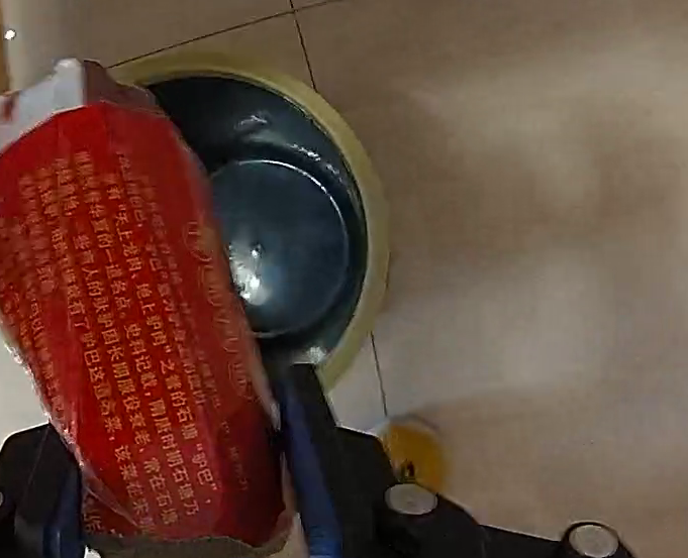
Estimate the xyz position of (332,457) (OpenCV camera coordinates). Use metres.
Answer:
(-0.001, 0.029, 0.098)

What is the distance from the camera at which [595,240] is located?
0.616 metres

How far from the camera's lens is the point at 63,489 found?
0.085 metres

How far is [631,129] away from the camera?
603mm

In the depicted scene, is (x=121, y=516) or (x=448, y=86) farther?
(x=448, y=86)

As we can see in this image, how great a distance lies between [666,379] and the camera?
634 millimetres

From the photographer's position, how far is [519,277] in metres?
0.624

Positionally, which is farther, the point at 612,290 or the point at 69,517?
the point at 612,290

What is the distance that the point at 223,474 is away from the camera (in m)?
0.100

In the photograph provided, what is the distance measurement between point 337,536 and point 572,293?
1.949 feet

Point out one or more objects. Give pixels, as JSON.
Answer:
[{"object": "bin", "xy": [297, 235]}, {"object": "red packet", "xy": [123, 309]}]

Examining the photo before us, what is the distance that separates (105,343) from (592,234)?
0.600 meters

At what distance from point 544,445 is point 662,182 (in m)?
0.305

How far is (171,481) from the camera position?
0.317 ft

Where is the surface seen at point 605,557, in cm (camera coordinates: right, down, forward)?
(3.9, 3.9, 7.6)

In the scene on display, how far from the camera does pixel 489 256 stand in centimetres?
62.3

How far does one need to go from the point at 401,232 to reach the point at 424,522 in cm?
54.7

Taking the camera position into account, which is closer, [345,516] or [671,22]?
[345,516]
